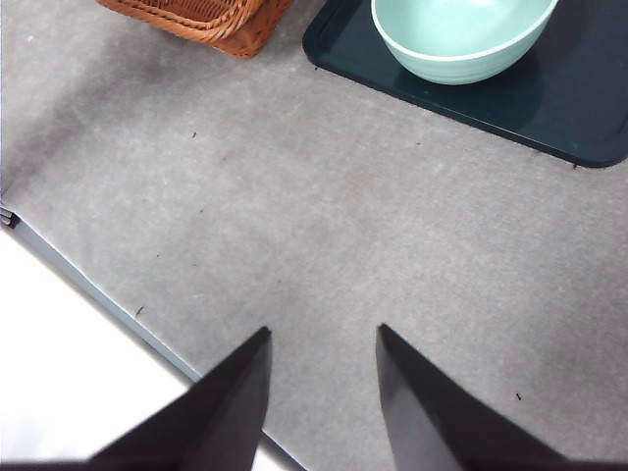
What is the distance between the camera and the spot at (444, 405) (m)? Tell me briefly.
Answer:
0.08 m or so.
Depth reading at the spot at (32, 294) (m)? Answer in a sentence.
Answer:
I'd say 0.39 m.
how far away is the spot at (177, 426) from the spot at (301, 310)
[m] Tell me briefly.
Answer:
Estimated: 0.23 m.
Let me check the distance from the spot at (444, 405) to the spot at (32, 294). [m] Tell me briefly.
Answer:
About 0.41 m apart.
